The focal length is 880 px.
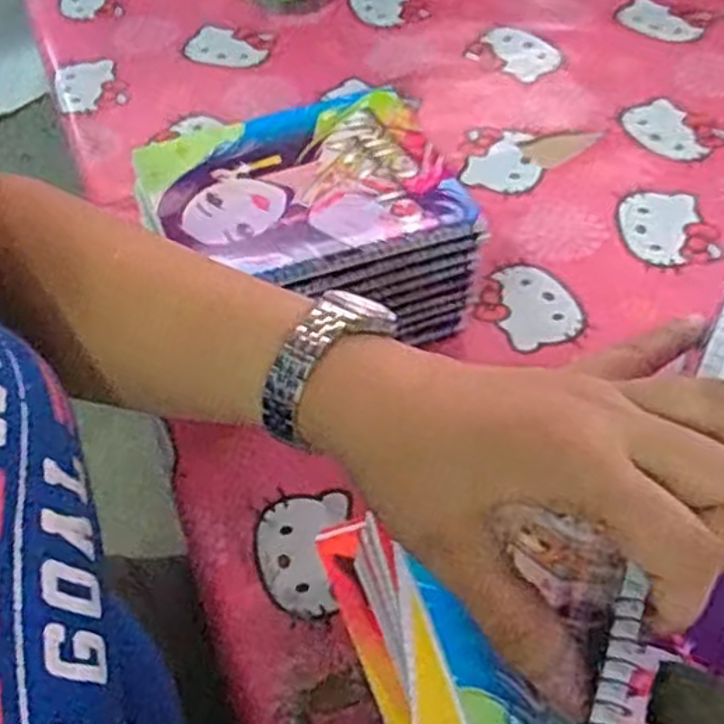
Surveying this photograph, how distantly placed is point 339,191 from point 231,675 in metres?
0.31

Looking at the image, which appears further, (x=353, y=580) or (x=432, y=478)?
(x=353, y=580)

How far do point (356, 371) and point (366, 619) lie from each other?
211 millimetres

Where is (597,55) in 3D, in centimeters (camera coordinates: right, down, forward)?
(21.1, -28.6, 87.2)

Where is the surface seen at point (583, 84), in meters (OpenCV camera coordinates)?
(0.193, -0.252, 0.847)

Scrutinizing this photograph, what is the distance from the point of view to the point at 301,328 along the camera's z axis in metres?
0.32

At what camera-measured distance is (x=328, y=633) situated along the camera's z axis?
1.702 feet

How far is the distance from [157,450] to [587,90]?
0.52 metres

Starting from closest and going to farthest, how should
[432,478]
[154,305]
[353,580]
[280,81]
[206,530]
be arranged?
1. [432,478]
2. [154,305]
3. [353,580]
4. [206,530]
5. [280,81]

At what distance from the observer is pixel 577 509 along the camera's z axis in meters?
0.27

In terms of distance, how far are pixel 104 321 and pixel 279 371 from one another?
0.268ft

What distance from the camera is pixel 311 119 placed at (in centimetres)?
62.9

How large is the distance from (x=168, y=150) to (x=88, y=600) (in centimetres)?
39.2

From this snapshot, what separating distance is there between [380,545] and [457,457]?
0.596 ft

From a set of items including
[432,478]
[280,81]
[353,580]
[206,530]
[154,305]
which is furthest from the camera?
[280,81]

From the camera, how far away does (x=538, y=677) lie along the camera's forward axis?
26.7 centimetres

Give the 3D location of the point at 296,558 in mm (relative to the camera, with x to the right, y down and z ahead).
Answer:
(-43, 121, 546)

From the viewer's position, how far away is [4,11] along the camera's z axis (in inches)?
38.71

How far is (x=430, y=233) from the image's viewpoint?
58.4cm

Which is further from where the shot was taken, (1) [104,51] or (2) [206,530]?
(1) [104,51]

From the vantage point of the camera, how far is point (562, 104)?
831 millimetres

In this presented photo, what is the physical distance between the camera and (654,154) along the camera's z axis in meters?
0.80

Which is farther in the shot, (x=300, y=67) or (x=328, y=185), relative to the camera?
(x=300, y=67)
